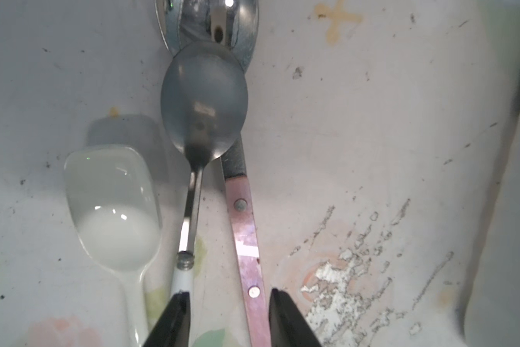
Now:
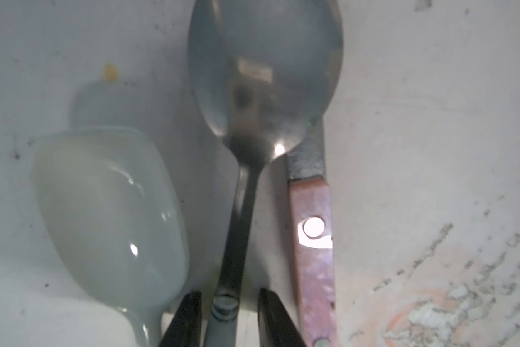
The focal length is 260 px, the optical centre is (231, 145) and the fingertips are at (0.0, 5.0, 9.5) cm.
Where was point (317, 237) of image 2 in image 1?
[243, 212]
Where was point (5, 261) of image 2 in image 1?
[30, 241]
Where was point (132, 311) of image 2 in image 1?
[122, 276]
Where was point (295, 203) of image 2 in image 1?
[228, 191]
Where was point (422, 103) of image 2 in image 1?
[304, 130]
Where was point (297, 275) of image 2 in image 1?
[234, 241]
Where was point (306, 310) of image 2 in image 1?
[241, 266]
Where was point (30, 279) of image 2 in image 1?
[47, 255]
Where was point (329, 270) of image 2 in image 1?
[253, 236]
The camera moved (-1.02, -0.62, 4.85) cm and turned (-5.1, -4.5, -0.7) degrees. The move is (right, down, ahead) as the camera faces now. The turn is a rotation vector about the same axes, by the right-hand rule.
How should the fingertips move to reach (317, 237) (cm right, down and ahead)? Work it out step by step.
In image 1: (243, 212)
Lens distortion: small
Without the rotation = (243, 212) rotated by (5.1, 4.5, 0.7) degrees = (263, 188)
Disparity in x = 263 - 317 = -54 px
Pixels from centre = 263 - 231 = 32 px
Depth = (focal length * move right - pixels from centre * move ahead) / disparity = (260 * (-1.02) - 32 * 4.85) / (-54) = (-265.2 - 155.2) / (-54) = -420.4 / (-54) = 7.8 cm
Right of the camera ≈ 2.6 cm
Down from the camera ≈ 2.5 cm
Offset = (right, down, depth) - fingertips = (2.6, 2.5, 7.8) - (0.0, 5.0, 9.5) = (2.6, -2.5, -1.7) cm
Between the fingers? no
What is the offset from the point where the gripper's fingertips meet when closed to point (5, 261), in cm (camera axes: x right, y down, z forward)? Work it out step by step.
In image 1: (30, 241)
Lens distortion: small
Without the rotation = (30, 241) rotated by (5.1, 4.5, 0.7) degrees = (65, 209)
Disparity in x = 65 - 5 = 60 px
Pixels from centre = 65 - 231 = -166 px
Depth = (focal length * move right - pixels from centre * move ahead) / disparity = (260 * (-1.02) - (-166) * 4.85) / 60 = (-265.2 - (-805.1)) / 60 = 539.9 / 60 = 9.0 cm
Right of the camera ≈ -7.8 cm
Down from the camera ≈ 3.7 cm
Offset = (right, down, depth) - fingertips = (-7.8, 3.7, 9.0) - (0.0, 5.0, 9.5) = (-7.8, -1.3, -0.5) cm
Between the fingers? no
